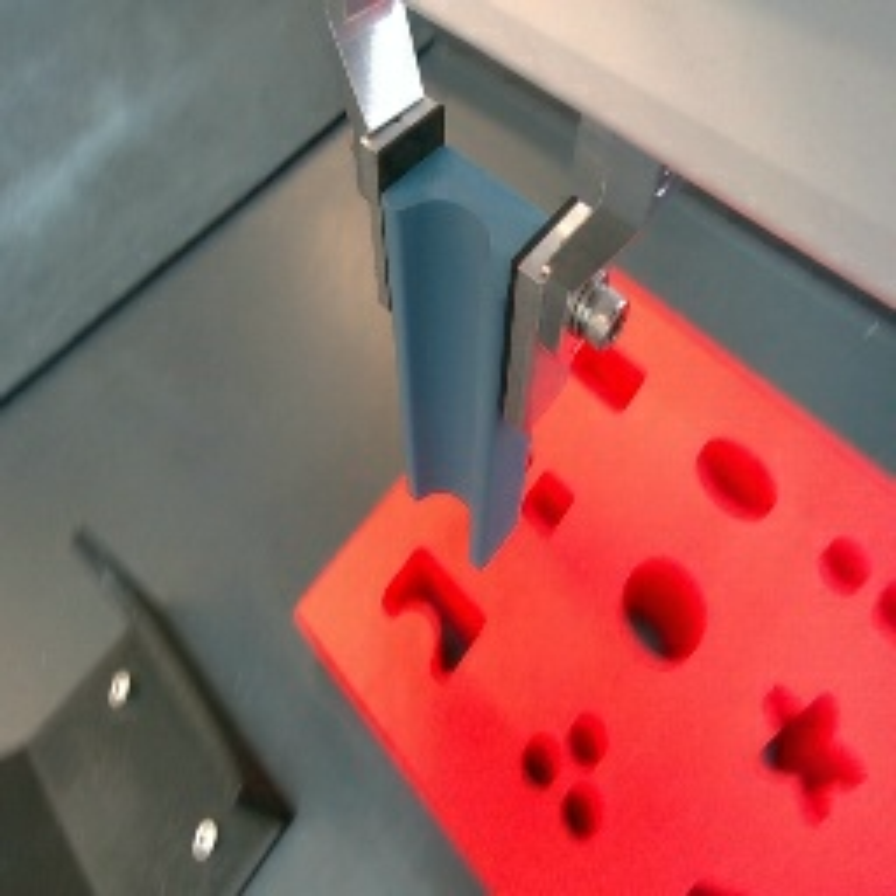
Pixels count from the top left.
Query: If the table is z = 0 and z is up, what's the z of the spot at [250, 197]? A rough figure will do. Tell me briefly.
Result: Its height is 0.00 m.
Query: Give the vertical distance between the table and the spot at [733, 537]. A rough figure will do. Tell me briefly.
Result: Its height is 0.05 m.
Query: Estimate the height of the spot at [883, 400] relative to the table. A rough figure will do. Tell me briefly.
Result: It's 0.00 m up.
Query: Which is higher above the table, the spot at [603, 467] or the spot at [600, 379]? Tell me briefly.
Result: The spot at [603, 467] is higher.
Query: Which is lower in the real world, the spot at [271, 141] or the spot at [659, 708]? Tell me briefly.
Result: It's the spot at [271, 141].
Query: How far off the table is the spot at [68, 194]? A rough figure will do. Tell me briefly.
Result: It's 0.05 m up.
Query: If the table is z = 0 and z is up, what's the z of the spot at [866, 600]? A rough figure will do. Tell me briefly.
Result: It's 0.05 m up.
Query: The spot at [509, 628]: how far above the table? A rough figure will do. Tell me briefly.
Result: Its height is 0.05 m.
